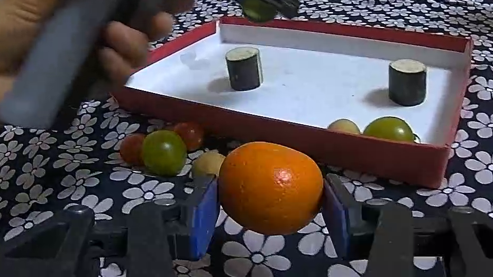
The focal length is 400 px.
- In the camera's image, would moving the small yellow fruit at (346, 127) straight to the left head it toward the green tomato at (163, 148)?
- yes
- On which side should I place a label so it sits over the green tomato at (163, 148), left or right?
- left
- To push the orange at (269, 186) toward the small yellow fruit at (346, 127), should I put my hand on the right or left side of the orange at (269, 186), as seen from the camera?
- left
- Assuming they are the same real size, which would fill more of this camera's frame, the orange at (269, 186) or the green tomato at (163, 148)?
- the orange
